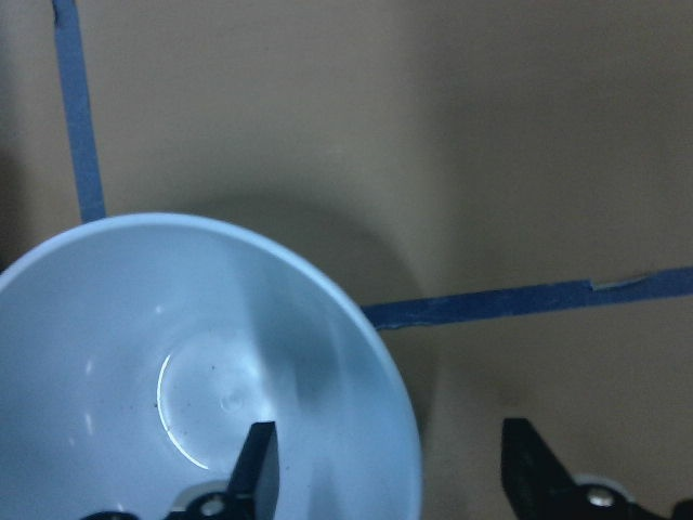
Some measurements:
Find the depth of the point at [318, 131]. Estimated at 7.4 in.
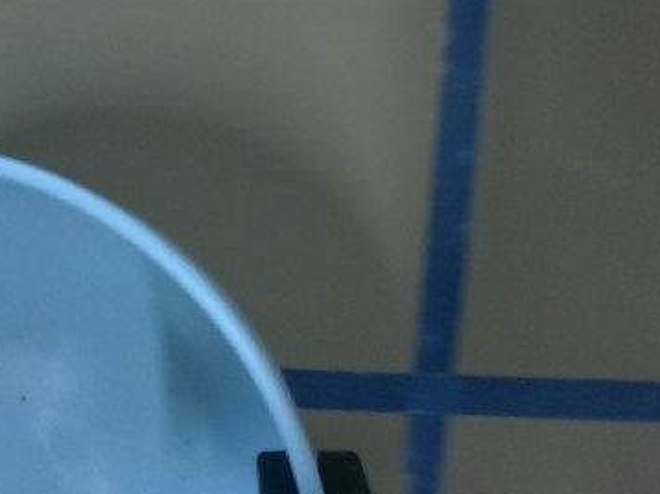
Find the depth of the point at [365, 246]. Estimated at 8.3 in.
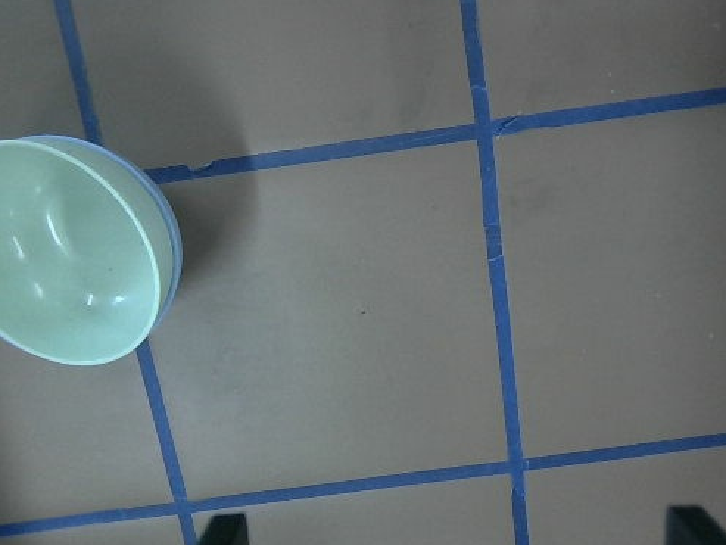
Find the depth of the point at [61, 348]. Estimated at 17.3 in.
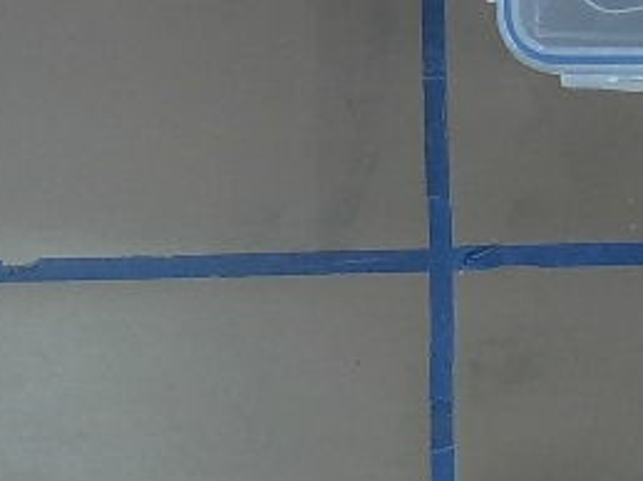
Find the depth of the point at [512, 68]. Estimated at 19.7 in.
